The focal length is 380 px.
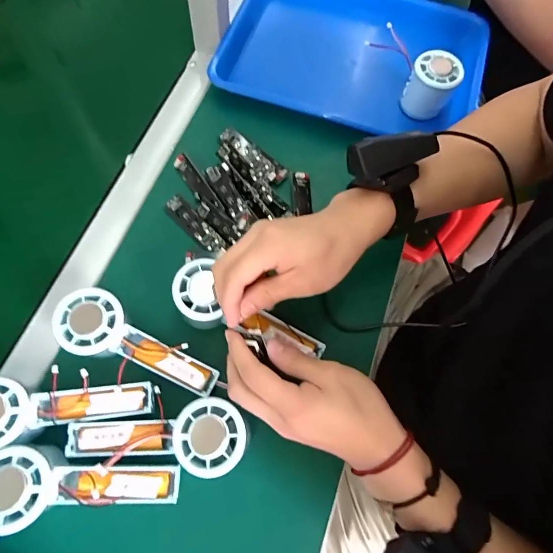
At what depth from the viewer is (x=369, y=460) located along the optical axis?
292mm

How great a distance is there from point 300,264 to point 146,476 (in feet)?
0.706

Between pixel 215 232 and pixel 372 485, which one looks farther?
pixel 215 232

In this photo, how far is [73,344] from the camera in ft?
1.050

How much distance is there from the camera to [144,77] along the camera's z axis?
817mm

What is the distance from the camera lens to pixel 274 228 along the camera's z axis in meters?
0.296

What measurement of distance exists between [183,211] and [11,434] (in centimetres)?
25.9

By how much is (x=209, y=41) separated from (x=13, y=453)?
510 millimetres

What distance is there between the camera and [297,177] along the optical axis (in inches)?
17.76

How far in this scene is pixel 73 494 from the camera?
0.997 ft

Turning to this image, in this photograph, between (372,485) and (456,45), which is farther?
(456,45)

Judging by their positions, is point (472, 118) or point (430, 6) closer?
point (472, 118)

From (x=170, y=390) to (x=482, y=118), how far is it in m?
0.380

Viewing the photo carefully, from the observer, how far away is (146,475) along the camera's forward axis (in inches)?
12.33

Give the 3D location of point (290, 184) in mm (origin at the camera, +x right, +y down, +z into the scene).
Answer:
(16, -108, 452)

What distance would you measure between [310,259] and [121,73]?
73.2 cm

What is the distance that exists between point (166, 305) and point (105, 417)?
0.464ft

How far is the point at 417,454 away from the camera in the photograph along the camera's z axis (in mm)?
300

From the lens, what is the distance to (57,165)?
866 millimetres

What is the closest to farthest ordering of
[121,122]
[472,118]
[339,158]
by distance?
[472,118]
[339,158]
[121,122]

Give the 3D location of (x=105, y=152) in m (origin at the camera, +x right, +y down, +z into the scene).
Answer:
(-0.409, -0.296, 0.904)

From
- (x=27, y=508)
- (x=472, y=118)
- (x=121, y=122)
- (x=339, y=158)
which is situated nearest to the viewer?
(x=27, y=508)

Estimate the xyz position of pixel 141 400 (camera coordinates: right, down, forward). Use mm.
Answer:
(-119, 110, 335)
